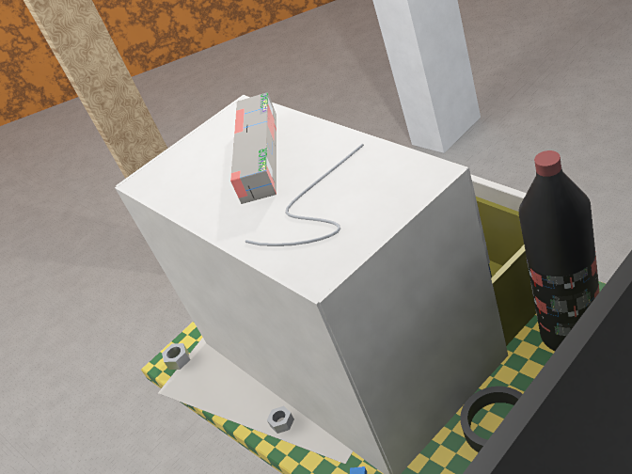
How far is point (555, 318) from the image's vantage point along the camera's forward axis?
41.09 inches

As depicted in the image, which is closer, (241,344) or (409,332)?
(409,332)

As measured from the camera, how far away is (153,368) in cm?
131.8

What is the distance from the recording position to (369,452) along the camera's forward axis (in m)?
1.02

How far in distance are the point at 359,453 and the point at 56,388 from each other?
1.91 meters

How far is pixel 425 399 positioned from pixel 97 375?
1922 mm

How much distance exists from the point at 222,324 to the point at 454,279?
376 mm

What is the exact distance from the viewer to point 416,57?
2.80 metres

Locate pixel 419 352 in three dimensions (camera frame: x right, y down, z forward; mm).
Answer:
(128, 142, 962)

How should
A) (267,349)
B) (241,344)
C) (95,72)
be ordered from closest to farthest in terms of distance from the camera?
(267,349) → (241,344) → (95,72)

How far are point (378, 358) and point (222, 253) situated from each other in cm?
22.3

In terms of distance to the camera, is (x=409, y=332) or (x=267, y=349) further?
(x=267, y=349)

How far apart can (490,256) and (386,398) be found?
0.39 m

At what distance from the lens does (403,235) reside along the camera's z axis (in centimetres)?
86.8

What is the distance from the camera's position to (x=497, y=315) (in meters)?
1.06

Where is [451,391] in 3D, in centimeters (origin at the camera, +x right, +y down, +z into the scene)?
(18.2, 20.7, 104.2)

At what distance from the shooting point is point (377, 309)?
2.886 feet

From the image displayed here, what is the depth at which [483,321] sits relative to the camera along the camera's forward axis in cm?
103.8

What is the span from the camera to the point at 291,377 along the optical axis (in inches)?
41.99

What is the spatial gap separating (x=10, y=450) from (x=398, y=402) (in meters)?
1.97

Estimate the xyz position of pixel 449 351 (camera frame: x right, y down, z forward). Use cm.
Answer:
(17.2, 14.7, 100.6)

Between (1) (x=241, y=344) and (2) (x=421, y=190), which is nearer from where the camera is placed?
(2) (x=421, y=190)

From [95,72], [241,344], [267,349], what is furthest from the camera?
[95,72]
